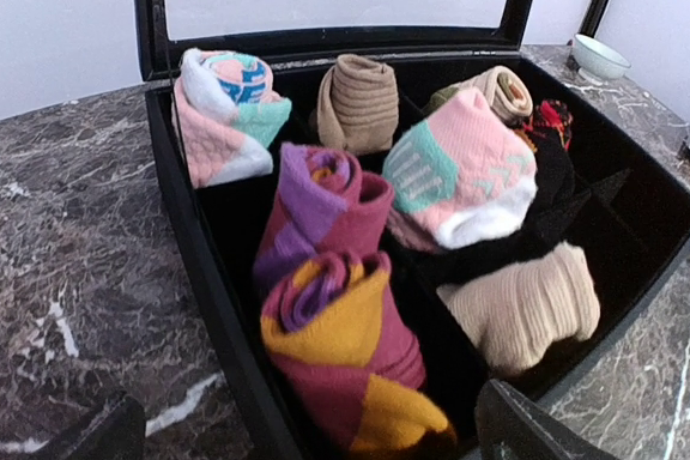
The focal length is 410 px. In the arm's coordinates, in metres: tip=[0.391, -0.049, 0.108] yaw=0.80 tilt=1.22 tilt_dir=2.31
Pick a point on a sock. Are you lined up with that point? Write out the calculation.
Sock: at (524, 307)
Going straight down, the gripper lands at: (303, 433)
Gap right in the picture: about 0.091 m
Gap up in the picture: about 0.045 m
Picture right, in the arm's axes = (cos(yaw), sin(yaw)) = (cos(0.80), sin(0.80)) = (0.697, 0.717)
Picture up, in the arm's axes = (-sin(yaw), cos(yaw)) = (-0.717, 0.697)
Move = gap right * picture right + gap up * picture up = 0.091 * (0.697, 0.717) + 0.045 * (-0.717, 0.697) = (0.031, 0.097) m
New position = tip + move = (0.391, -0.049) + (0.031, 0.097) = (0.422, 0.048) m
Distance to move = sqrt(0.031^2 + 0.097^2) = 0.102 m
Lined up (within 0.02 m)? 0.102 >= 0.02, so no
